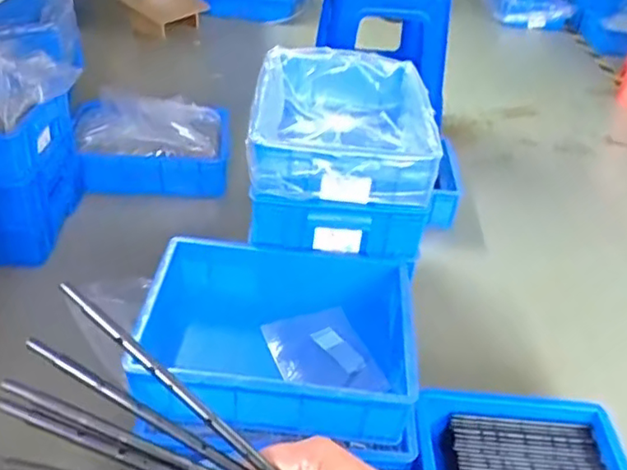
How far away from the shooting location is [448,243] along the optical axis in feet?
5.684

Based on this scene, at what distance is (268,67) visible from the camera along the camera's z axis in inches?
51.41

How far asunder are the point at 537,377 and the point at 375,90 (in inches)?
35.96

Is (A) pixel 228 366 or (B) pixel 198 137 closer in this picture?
(A) pixel 228 366

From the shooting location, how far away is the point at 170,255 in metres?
1.086

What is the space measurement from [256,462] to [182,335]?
0.705 meters

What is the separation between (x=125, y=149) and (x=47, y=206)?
308 millimetres

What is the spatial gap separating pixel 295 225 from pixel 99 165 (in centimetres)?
75.8

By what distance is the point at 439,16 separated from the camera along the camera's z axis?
1.884 meters

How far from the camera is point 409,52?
2.053m

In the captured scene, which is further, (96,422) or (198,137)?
(198,137)

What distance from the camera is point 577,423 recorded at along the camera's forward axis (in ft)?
3.290

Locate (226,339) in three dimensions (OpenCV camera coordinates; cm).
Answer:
(-14.8, 17.8, 108.5)

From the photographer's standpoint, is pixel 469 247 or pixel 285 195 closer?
pixel 285 195

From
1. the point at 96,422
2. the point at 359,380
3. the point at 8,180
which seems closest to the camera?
the point at 96,422

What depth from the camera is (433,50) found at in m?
1.965

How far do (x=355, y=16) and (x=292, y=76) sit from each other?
562 millimetres

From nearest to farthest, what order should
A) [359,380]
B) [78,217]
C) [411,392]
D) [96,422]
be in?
[96,422], [411,392], [359,380], [78,217]

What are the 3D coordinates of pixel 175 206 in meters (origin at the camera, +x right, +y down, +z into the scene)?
(-0.362, -0.075, 1.679)

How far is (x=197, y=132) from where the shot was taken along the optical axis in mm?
1697

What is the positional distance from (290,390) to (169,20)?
7.461 ft

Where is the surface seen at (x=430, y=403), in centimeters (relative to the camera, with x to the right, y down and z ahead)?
(18.4, 26.5, 100.2)

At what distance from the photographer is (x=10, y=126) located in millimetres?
1219
